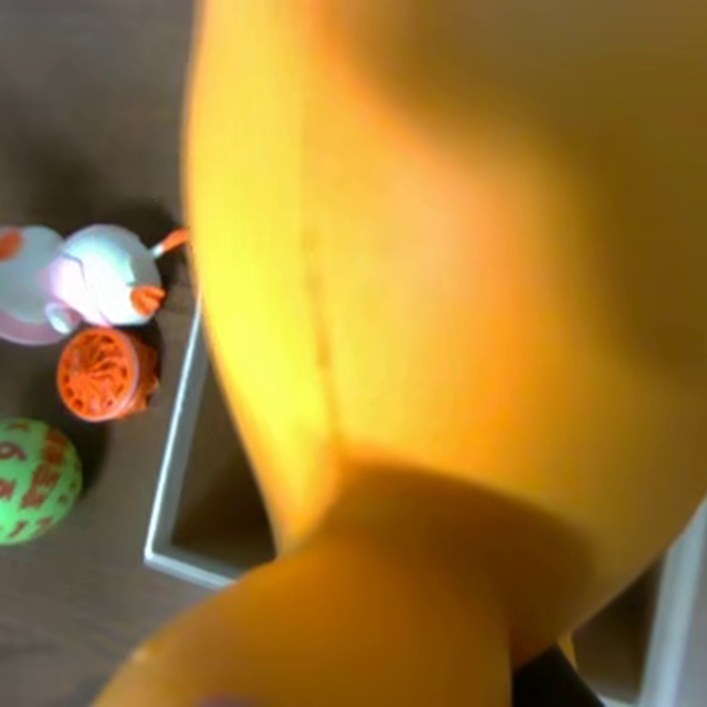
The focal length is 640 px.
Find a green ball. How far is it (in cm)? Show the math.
Location: (10, 472)
Edges: (9, 421), (9, 543)
Apparent span = 543 - 421 = 122 px
Physical span: about 6.2 cm
Distance from the camera = focal length * physical span / apparent span = 640 * 6.2 / 122 = 32.5 cm
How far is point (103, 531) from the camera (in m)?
0.363
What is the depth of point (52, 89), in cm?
40.6
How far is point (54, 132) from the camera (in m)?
0.402
